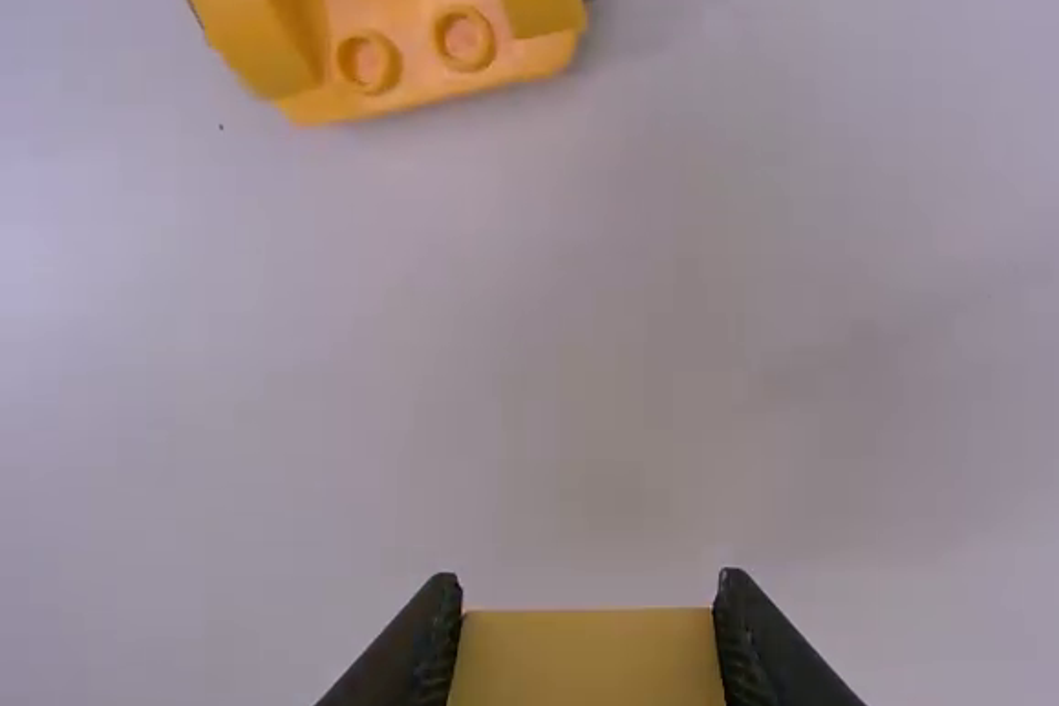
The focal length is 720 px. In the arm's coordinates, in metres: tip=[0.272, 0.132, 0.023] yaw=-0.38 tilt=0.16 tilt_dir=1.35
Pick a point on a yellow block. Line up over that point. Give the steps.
Yellow block: at (586, 694)
Where the gripper would land: (592, 613)
Gap right in the picture ≈ -0.001 m
Gap up in the picture ≈ -0.001 m
Picture right, in the arm's axes = (cos(yaw), sin(yaw)) = (cos(-0.38), sin(-0.38)) = (0.929, -0.371)
Picture up, in the arm's axes = (-sin(yaw), cos(yaw)) = (0.371, 0.929)
Move = gap right * picture right + gap up * picture up = -0.001 * (0.929, -0.371) + (-0.001) * (0.371, 0.929) = (-0.001, -0.001) m
Goal = tip + move = (0.272, 0.132) + (-0.001, -0.001) = (0.271, 0.131) m
Length of the move = sqrt((-0.001)^2 + (-0.001)^2) = 0.001 m
Lined up already (within 0.02 m)? 0.001 < 0.02, so yes
